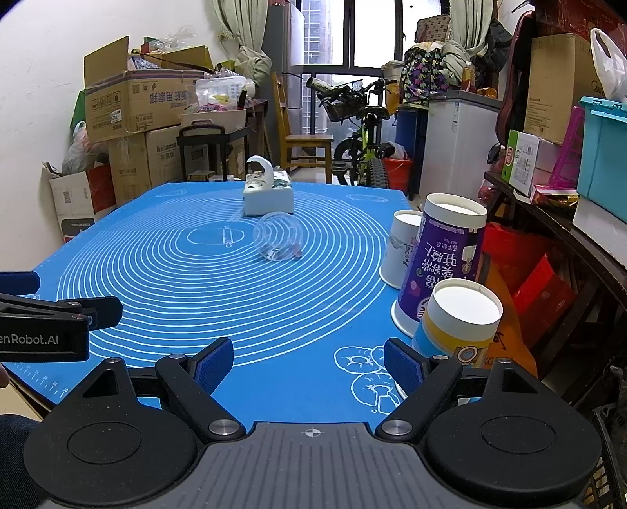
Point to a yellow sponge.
Not in the image
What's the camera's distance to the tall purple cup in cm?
22.0 cm
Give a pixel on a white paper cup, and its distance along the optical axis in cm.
(x=401, y=249), 31.0 cm
